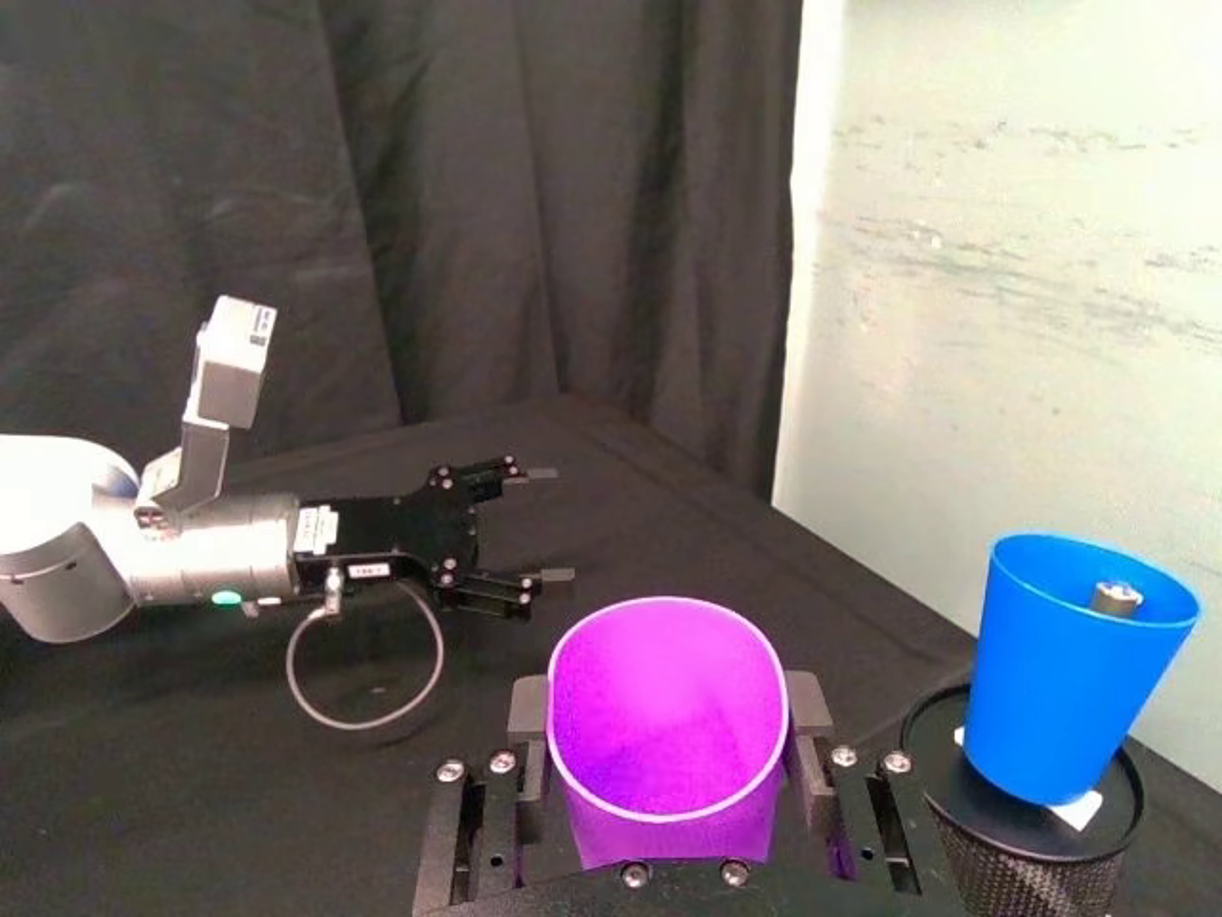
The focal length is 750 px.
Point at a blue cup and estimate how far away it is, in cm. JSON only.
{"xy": [1066, 677], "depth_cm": 24.0}
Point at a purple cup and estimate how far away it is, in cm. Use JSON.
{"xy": [669, 702], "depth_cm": 17.5}
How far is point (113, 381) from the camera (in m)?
0.712
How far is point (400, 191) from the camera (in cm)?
76.0
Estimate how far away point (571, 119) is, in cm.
79.4
